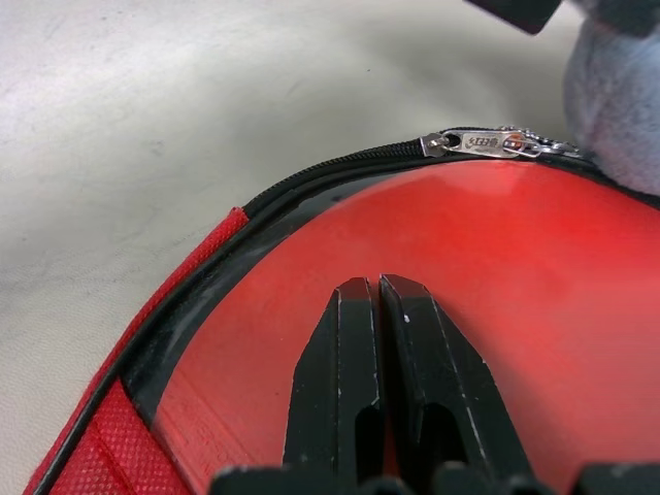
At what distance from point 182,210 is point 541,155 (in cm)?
11.9

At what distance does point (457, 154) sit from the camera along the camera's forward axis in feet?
0.427

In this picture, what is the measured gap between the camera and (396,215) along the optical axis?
0.117m

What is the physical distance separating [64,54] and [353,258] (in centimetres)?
17.3

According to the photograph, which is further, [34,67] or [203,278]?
[34,67]

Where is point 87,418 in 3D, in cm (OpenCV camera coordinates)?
(-5.3, 3.8, 9.0)

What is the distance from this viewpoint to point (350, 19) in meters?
0.202

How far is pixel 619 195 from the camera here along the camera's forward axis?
118 mm

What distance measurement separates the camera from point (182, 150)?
15.4 cm

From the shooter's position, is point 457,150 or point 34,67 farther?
point 34,67

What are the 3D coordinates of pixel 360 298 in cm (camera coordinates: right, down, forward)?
(0.7, 1.1, 8.4)

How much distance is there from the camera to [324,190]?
12.4cm

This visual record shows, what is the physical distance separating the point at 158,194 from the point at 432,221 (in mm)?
94

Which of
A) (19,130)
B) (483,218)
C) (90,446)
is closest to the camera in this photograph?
(90,446)

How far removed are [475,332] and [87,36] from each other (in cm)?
21.3

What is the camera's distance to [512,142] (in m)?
0.129

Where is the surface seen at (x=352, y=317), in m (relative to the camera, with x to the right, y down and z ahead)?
(0.005, 0.013, 0.078)

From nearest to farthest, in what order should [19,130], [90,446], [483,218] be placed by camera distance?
[90,446] → [483,218] → [19,130]

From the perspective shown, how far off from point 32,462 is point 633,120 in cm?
17.7

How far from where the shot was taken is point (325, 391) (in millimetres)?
64

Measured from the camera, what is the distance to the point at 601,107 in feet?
0.360

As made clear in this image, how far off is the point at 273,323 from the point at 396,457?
4.4cm
